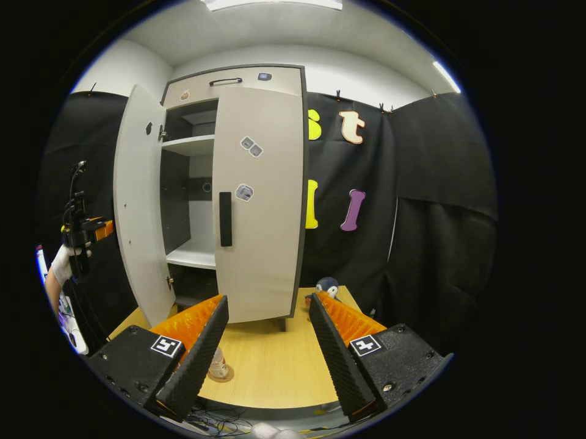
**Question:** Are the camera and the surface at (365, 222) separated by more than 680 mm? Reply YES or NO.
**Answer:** YES

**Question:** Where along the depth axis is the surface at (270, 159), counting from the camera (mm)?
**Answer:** The camera is 468 mm from the surface at (270, 159).

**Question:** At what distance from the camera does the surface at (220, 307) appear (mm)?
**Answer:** 117 mm from the camera.

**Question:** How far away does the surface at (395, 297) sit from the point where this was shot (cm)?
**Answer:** Its depth is about 104.6 cm.

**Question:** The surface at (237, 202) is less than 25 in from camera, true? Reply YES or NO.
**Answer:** YES

